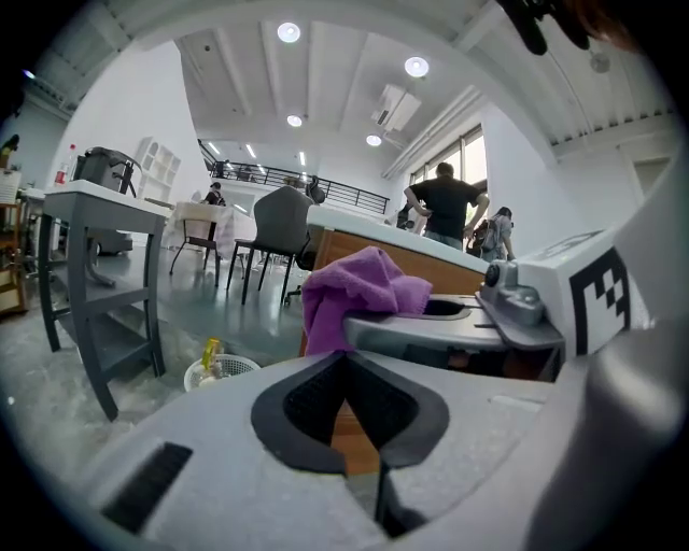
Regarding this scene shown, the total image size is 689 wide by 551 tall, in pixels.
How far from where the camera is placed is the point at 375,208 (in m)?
6.417

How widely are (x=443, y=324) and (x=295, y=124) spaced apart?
21.604ft

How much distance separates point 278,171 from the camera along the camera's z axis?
5.435 m

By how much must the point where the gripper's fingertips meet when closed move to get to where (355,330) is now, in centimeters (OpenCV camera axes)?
(-0.1, -1.3, -0.3)

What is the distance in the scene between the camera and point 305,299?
0.123m

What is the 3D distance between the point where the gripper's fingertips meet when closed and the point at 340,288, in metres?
0.043

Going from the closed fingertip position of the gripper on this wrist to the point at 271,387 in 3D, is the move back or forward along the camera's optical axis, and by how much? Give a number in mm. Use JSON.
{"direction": "back", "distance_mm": 49}

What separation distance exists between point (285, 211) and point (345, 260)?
1.027 m

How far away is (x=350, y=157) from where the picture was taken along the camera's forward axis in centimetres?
541.2

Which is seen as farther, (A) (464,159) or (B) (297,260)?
(A) (464,159)

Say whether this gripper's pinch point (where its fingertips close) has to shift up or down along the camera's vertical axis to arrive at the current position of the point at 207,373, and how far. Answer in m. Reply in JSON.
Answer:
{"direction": "down", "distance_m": 0.287}

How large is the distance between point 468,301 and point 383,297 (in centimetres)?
7.7

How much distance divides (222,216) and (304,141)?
18.399 feet

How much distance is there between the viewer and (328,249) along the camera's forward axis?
20.6 centimetres

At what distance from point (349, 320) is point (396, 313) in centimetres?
3.4

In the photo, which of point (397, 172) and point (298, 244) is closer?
point (298, 244)

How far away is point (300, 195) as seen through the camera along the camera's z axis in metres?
1.016

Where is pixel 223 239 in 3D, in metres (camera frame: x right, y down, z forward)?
(-0.960, -0.258, 1.100)

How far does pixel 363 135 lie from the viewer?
457.2 centimetres

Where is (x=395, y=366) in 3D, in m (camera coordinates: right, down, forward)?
(0.028, 0.053, 0.081)

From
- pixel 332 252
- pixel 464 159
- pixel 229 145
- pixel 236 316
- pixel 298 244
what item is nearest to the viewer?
pixel 332 252

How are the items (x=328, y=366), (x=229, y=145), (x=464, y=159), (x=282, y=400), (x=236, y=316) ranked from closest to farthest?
(x=282, y=400)
(x=328, y=366)
(x=236, y=316)
(x=464, y=159)
(x=229, y=145)

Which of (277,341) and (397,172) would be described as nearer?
(277,341)

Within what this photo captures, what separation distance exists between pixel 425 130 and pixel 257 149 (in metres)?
5.632

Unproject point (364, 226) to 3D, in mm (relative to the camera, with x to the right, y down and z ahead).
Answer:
(26, -61, 212)

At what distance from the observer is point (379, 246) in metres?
0.218

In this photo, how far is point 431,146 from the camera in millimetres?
3862
